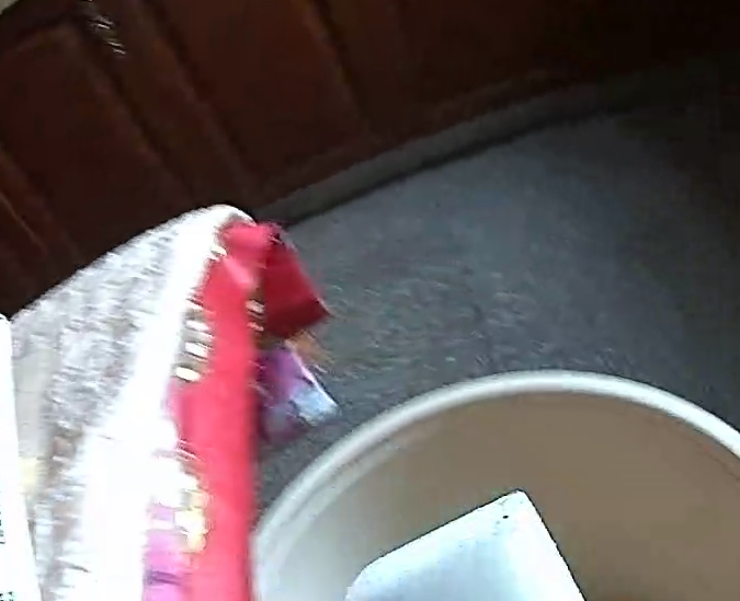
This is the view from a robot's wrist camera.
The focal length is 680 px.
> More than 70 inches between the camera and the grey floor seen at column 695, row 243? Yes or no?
No.
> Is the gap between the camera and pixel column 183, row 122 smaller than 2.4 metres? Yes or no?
Yes.
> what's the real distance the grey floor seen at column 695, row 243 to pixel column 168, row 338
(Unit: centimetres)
~91.1 centimetres.
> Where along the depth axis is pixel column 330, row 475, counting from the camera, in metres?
~0.316 metres.
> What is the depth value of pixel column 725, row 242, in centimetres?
~96.2 centimetres.
